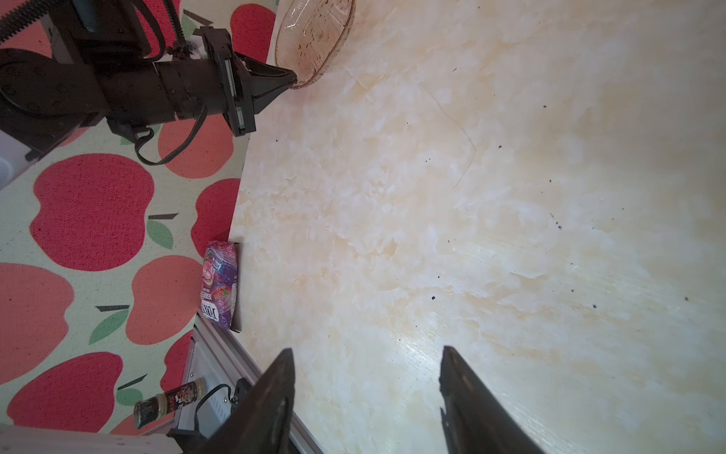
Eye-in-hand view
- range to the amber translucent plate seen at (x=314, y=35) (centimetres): 40.1
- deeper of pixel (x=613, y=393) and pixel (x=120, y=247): pixel (x=120, y=247)
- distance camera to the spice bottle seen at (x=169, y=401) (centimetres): 47.9
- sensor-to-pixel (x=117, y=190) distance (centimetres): 41.8
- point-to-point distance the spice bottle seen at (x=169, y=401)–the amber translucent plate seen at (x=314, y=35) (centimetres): 66.3
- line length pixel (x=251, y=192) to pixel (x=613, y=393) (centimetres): 51.3
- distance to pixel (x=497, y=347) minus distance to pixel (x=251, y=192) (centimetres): -24.7
